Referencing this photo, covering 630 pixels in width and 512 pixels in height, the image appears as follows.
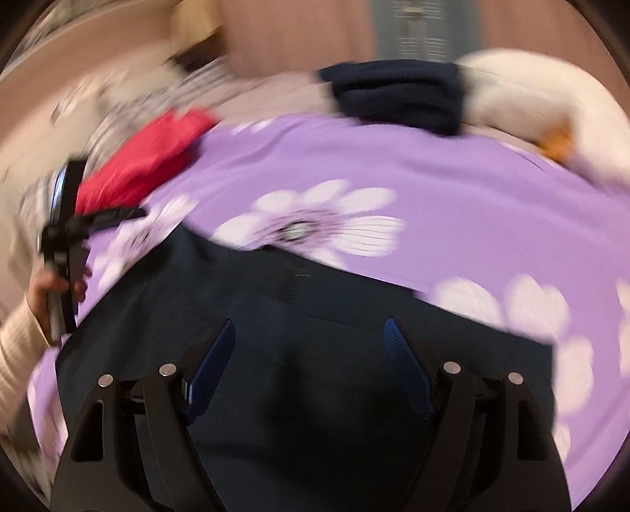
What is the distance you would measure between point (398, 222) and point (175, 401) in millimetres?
290

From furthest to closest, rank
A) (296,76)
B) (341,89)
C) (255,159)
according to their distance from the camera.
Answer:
(296,76), (255,159), (341,89)

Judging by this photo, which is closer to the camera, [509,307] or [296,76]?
[509,307]

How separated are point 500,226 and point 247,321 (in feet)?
1.04

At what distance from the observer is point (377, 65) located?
0.32 m

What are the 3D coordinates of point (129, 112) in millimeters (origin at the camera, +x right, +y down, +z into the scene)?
(-758, -595, 654)

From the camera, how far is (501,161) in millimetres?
268

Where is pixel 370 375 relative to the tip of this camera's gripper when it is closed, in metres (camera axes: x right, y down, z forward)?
(0.037, 0.042, 0.013)

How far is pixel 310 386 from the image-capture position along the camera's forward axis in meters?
0.14

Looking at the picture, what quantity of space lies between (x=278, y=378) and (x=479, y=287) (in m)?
0.21

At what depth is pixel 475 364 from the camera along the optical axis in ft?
0.42

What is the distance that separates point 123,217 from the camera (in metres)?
0.23

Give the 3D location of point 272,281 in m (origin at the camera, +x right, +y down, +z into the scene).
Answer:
(-0.036, 0.022, 0.214)

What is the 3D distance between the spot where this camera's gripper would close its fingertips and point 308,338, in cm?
4.2

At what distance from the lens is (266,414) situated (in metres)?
0.14

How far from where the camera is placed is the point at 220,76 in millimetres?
912

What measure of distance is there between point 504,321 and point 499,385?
0.518 feet

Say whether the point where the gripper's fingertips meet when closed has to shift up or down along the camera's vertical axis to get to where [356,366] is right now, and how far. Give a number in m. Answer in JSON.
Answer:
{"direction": "down", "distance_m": 0.037}

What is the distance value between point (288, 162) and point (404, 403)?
43.8 cm

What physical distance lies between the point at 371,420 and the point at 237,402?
0.09 meters

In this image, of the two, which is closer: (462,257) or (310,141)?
(462,257)

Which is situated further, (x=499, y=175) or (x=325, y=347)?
(x=499, y=175)

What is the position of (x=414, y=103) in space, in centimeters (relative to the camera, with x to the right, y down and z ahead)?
(16.1, -24.0, 30.2)

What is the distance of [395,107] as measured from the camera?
0.33 metres

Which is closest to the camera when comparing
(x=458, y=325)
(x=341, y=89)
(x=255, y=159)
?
(x=458, y=325)

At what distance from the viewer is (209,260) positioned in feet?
0.81

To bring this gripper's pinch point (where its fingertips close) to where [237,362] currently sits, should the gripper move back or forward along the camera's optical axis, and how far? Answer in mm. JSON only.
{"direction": "forward", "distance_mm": 33}
